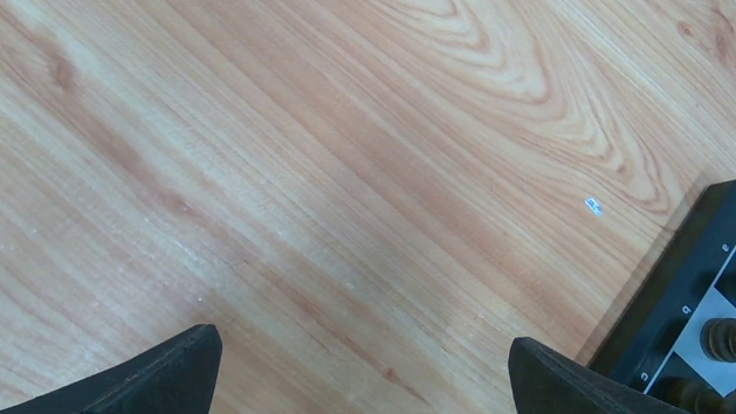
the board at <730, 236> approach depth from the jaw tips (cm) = 6.2
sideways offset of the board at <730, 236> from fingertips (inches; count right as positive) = +5.7
